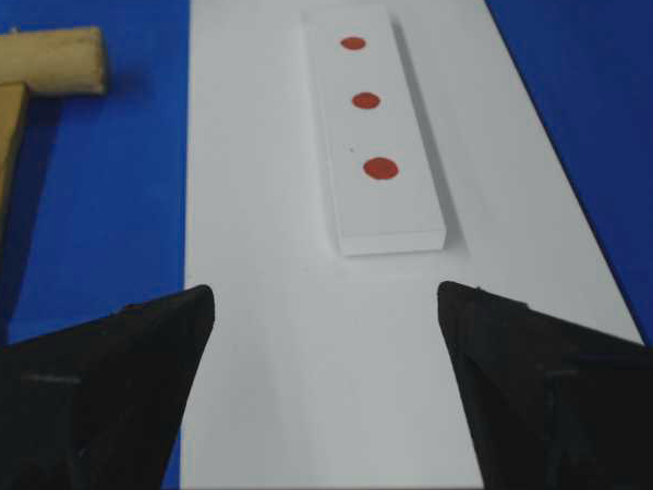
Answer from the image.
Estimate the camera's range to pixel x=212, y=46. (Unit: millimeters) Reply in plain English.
The estimated depth of pixel x=212, y=46 from the camera is 511 mm.
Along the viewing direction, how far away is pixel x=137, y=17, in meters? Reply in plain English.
Pixel x=137, y=17 sits 0.537 m from the camera.
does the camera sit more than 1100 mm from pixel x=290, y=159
No.
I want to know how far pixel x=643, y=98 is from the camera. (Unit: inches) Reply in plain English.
In this image, the depth of pixel x=643, y=98 is roughly 18.2 in.
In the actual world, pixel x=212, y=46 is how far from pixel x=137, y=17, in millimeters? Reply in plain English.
Pixel x=212, y=46 and pixel x=137, y=17 sit about 71 mm from each other.
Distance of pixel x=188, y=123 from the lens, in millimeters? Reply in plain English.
Seen from the camera, pixel x=188, y=123 lies at a depth of 461 mm.
